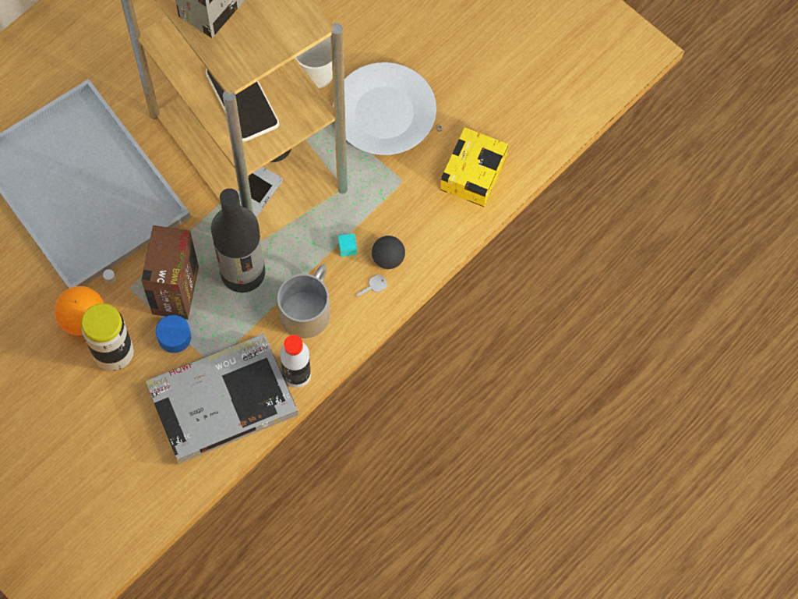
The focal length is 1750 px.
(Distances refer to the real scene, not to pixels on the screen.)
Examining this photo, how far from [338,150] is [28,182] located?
0.560 metres

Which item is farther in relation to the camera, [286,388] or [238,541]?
[238,541]

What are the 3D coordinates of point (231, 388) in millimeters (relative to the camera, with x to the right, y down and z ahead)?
(-272, 144, 2851)

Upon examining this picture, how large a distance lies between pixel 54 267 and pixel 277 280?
37.1 centimetres

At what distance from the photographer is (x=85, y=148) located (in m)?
3.033

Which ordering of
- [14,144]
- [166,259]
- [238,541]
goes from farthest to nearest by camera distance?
[238,541] → [14,144] → [166,259]

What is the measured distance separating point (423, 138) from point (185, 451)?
685 millimetres

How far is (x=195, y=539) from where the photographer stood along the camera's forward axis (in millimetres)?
3696

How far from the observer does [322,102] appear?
108.87 inches

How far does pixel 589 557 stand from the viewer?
3.695 metres

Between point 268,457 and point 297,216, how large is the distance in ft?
3.016

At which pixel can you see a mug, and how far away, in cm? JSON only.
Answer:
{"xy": [305, 304], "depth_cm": 293.3}

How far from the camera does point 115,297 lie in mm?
2937

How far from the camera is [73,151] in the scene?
9.943 feet

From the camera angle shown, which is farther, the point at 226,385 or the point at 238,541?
the point at 238,541

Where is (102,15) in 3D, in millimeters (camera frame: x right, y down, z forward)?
(-530, -506, 3132)

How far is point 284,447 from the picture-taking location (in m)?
3.772

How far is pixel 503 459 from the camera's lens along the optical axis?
3769 mm
